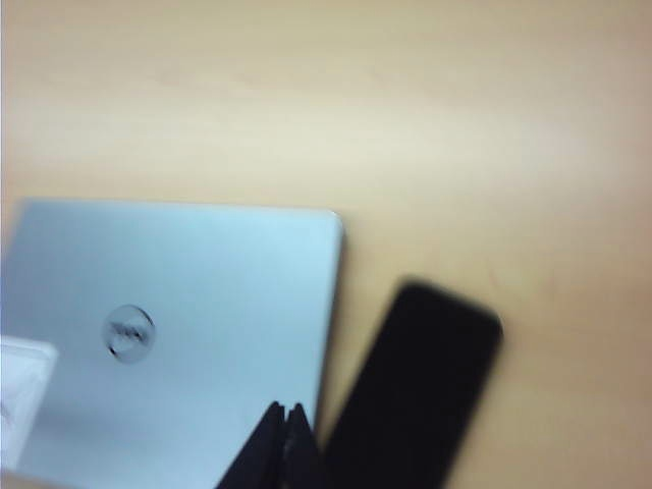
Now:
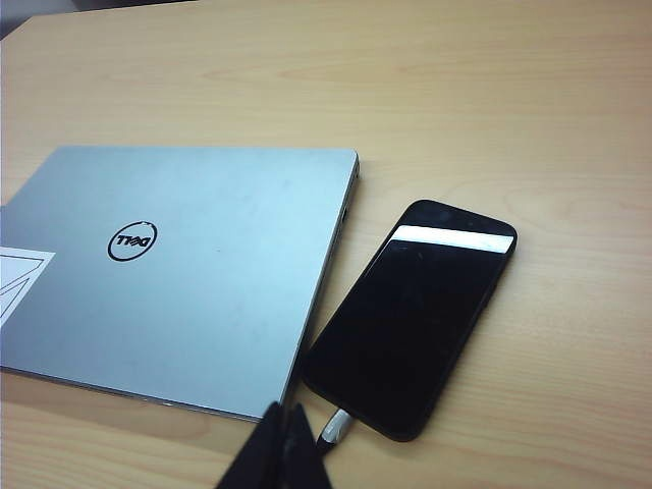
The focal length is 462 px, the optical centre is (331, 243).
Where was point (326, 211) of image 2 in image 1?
[316, 296]
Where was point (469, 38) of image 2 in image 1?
[452, 34]
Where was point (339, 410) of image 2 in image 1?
out of view
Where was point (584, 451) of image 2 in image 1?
out of view
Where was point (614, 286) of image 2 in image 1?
[592, 377]
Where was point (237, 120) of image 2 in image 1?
[210, 155]
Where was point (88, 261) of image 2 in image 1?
[89, 356]
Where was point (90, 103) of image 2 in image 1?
[45, 126]
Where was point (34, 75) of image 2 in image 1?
out of view
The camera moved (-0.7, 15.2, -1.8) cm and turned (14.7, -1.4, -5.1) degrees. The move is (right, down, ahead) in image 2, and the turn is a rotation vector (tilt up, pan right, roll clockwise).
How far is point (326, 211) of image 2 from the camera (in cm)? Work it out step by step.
In image 1: (316, 296)
Lens distortion: small
Without the rotation = (316, 296) rotated by (-14.7, 1.4, 5.1) degrees = (316, 421)
Parallax in y = 421 - 211 = 210 px
Pixels from centre = 421 - 243 = 178 px
Depth = (focal length * move down - pixels from centre * move ahead) / parallax = (462 * 15.2 - 178 * (-1.8)) / 210 = (7022.4 - (-320.4)) / 210 = 7342.8 / 210 = 35.0 cm
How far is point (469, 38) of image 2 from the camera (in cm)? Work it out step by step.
In image 1: (452, 34)
Lens distortion: small
Without the rotation = (452, 34) rotated by (-14.7, 1.4, 5.1) degrees = (467, 174)
Parallax in y = 174 - 38 = 136 px
Pixels from centre = 174 - 243 = -69 px
Depth = (focal length * move down - pixels from centre * move ahead) / parallax = (462 * 15.2 - (-69) * (-1.8)) / 136 = (7022.4 - 124.2) / 136 = 6898.2 / 136 = 50.7 cm
